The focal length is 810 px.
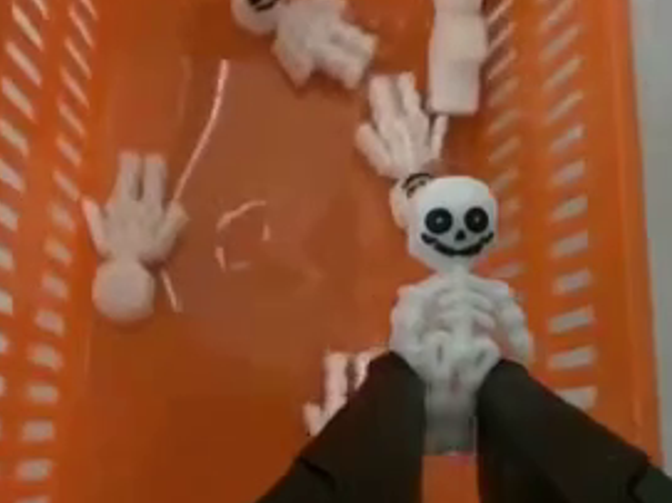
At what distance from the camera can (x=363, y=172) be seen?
18.4 cm

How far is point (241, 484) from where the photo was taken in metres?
0.167

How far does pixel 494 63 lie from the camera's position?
183mm

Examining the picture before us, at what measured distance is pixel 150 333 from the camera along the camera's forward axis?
171 mm

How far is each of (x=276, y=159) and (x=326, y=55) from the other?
0.026 metres

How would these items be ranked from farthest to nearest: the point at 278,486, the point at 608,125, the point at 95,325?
the point at 95,325
the point at 608,125
the point at 278,486

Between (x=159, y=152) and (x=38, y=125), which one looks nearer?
(x=38, y=125)

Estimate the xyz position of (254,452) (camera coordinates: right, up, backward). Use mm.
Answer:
(-17, -42, -168)

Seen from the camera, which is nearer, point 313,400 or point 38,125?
point 38,125

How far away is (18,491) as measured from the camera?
0.144 m

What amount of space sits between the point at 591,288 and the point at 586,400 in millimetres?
20

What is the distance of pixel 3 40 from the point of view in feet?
0.451

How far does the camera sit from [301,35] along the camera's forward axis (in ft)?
0.601

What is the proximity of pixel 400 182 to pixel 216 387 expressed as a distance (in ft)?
0.197

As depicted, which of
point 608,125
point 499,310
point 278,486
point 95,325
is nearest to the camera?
point 278,486

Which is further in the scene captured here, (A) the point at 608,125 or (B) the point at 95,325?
(B) the point at 95,325

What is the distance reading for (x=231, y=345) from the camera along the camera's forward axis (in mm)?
173

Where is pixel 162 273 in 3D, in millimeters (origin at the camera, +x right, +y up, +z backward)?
(-37, -5, -174)

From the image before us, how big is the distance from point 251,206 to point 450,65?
55 millimetres

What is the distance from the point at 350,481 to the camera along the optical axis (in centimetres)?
7.0

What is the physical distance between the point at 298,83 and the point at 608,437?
125 millimetres

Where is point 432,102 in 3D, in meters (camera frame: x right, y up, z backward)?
(0.022, 0.034, -0.182)

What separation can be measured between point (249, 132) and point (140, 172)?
27mm
